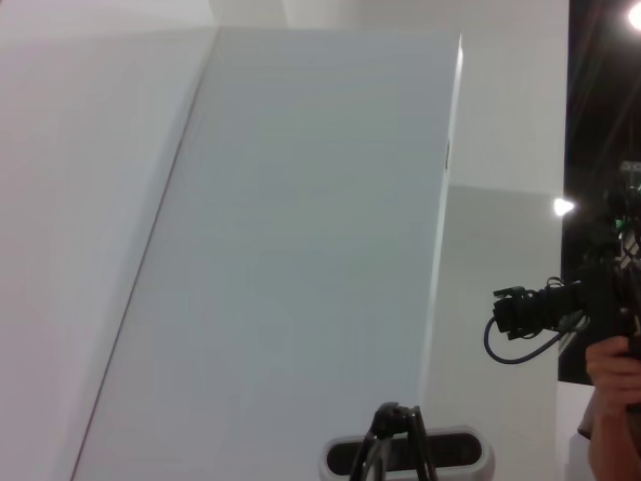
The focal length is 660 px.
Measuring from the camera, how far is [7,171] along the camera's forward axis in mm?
611

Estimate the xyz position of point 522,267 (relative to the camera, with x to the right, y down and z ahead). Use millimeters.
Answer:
(585, 77, 1918)

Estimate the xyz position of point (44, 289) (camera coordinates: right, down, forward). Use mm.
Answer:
(-283, 51, 682)

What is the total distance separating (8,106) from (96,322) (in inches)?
11.16

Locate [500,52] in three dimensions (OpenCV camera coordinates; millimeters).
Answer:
(620, -648, 2286)

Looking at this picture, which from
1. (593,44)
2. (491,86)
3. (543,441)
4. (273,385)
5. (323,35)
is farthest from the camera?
(593,44)

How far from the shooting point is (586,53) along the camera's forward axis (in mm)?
4091

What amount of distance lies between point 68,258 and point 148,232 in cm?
18.0

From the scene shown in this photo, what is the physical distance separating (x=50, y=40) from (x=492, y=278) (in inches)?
59.18

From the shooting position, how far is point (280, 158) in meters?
0.919

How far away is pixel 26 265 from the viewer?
0.651m

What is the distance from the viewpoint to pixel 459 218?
2022 millimetres

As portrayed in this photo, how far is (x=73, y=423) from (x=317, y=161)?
0.446 metres

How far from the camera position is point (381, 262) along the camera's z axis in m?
0.823

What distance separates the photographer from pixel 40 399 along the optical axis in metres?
0.694

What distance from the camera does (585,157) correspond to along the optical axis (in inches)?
191.27

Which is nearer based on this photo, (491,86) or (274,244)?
(274,244)

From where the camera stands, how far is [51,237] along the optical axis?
2.247 ft

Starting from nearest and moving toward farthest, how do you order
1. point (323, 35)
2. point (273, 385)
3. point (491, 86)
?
1. point (273, 385)
2. point (323, 35)
3. point (491, 86)

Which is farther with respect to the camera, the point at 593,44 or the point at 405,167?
the point at 593,44

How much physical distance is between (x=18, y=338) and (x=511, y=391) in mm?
1401

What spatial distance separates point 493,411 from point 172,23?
50.75 inches

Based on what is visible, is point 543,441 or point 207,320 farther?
point 543,441
